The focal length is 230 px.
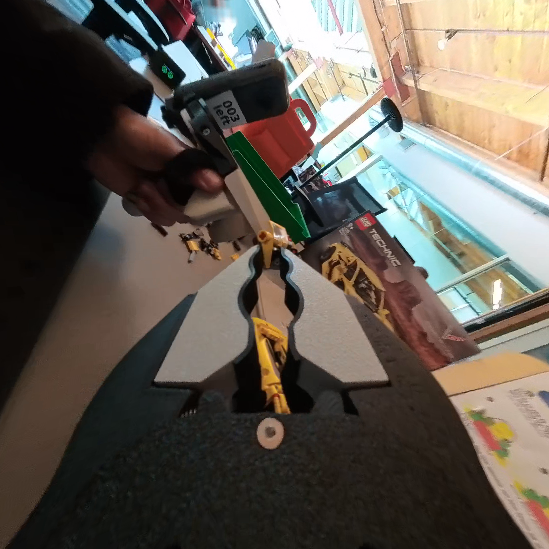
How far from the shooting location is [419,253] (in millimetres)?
4455

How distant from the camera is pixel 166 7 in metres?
2.065

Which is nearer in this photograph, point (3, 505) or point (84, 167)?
point (3, 505)

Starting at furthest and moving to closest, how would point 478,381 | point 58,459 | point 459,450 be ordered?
1. point 478,381
2. point 58,459
3. point 459,450

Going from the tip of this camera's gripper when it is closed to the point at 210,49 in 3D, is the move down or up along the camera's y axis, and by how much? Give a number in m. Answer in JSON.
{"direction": "up", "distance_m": 1.982}

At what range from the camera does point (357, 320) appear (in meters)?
0.083

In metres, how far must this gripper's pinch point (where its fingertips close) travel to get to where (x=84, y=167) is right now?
0.208

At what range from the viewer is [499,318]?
121.9cm

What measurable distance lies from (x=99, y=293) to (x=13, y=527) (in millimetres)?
139

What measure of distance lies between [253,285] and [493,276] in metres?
5.183

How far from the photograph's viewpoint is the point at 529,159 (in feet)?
11.251

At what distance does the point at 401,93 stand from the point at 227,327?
6.499 metres

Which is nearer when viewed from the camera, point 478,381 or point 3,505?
point 3,505

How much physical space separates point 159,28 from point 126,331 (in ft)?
4.587

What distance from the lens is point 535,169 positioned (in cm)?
344.0

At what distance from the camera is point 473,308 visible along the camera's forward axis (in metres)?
3.930

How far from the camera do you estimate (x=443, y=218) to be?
4.470 meters

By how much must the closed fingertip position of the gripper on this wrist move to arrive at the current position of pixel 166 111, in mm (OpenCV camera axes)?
(-107, -148, 78)

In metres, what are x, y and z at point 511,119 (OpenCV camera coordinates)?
(3.397, -2.216, 3.302)

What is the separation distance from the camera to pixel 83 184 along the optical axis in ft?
0.753

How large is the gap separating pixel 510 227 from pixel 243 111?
461.4cm

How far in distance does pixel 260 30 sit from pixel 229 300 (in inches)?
255.71

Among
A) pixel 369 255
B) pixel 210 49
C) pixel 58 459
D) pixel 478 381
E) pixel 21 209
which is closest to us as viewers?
pixel 58 459

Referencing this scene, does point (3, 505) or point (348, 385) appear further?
point (3, 505)

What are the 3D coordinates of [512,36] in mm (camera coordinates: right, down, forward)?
(2748, -2752, 2659)

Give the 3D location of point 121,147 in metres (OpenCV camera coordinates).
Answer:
(-0.132, -0.110, 0.199)

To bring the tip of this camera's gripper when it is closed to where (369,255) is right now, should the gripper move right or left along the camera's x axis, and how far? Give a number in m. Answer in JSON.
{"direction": "right", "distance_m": 0.229}
